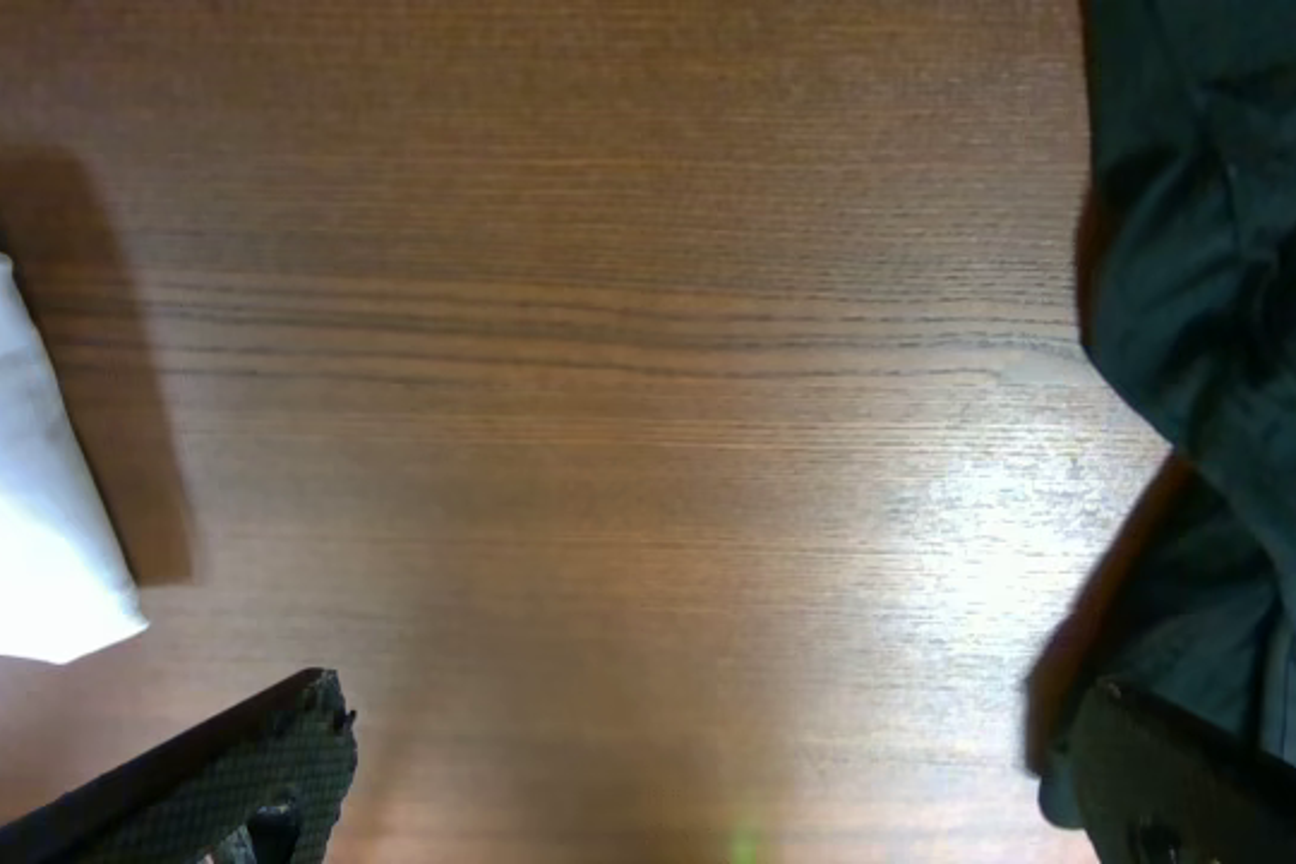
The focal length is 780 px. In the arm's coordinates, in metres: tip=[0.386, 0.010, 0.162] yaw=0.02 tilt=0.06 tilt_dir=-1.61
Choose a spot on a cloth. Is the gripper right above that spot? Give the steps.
Cloth: at (42, 596)
Spot straight below the gripper: (716, 284)
Error right in the image: about -0.246 m
Error up in the image: about -0.114 m
Image right, in the arm's axes = (cos(yaw), sin(yaw)) = (cos(0.02), sin(0.02)) = (1.000, 0.020)
Image up, in the arm's axes = (-sin(yaw), cos(yaw)) = (-0.020, 1.000)
Move = error right * image right + error up * image up = -0.246 * (1.000, 0.020) + (-0.114) * (-0.020, 1.000) = (-0.244, -0.119) m
New position = tip + move = (0.386, 0.010) + (-0.244, -0.119) = (0.142, -0.109) m
Length of the move = sqrt((-0.244)^2 + (-0.119)^2) = 0.271 m
Lined up (within 0.02 m)? 0.271 >= 0.02, so no
